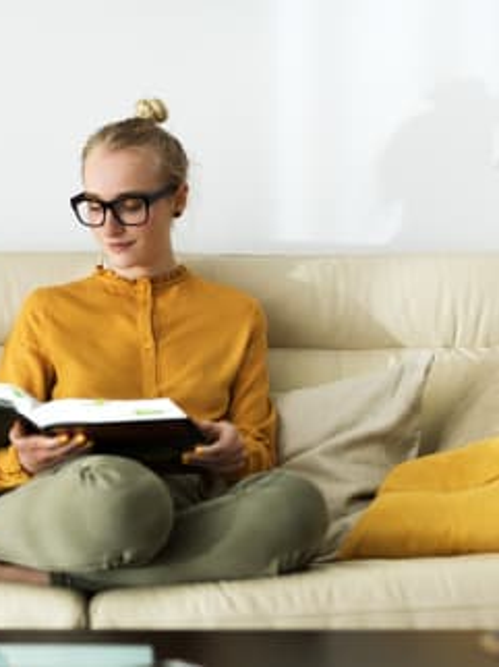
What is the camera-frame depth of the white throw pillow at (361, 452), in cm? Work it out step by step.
Edges: (430, 352), (322, 555)
Real size parallel to the image plane ≈ 36.9 cm
Apparent size = √((430 - 322)² + (555 - 352)²) = 230 px
Focal length ≈ 1460 px
Depth = focal length · real size / apparent size = 1460 · 36.9 / 230 = 234.2 cm
